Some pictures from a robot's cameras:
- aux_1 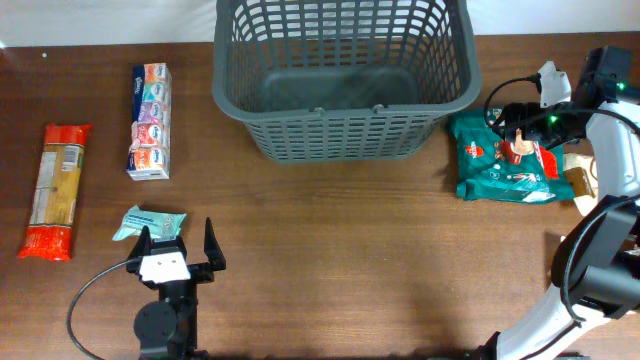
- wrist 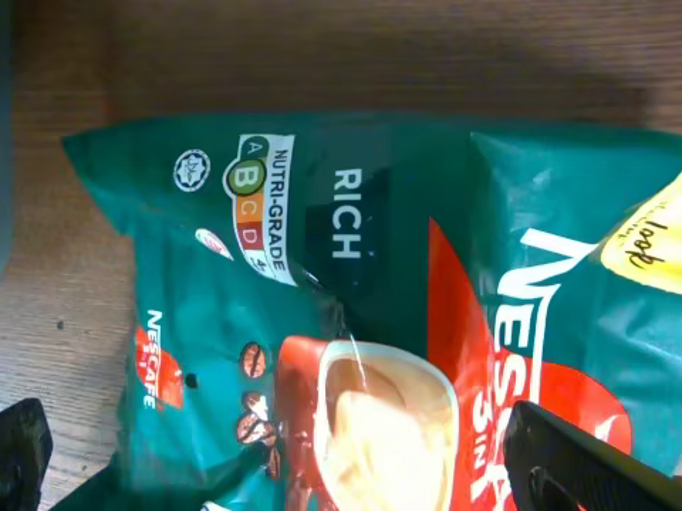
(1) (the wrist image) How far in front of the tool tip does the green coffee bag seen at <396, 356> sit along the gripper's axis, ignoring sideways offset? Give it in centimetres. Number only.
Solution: 2.2
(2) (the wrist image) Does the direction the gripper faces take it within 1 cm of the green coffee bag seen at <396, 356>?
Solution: no
